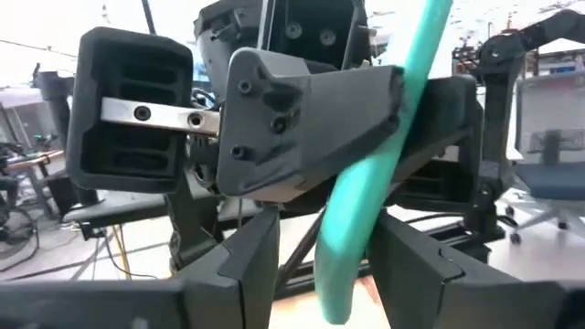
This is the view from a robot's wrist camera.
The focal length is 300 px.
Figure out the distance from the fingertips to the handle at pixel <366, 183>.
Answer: 3.6 cm
